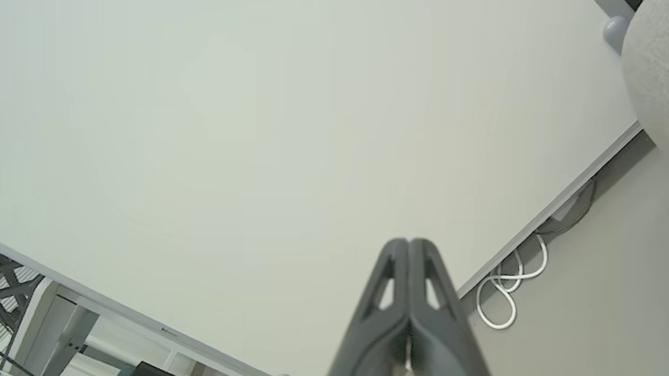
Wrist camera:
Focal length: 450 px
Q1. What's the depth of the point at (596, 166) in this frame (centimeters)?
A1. 72.7 centimeters

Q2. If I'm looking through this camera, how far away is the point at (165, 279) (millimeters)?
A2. 924 millimeters

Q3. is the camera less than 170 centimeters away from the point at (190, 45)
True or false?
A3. true

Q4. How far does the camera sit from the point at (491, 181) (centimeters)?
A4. 76.3 centimeters

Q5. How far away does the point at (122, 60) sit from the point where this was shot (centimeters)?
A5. 74.1 centimeters

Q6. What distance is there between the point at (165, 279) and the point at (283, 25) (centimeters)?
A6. 54.3 centimeters

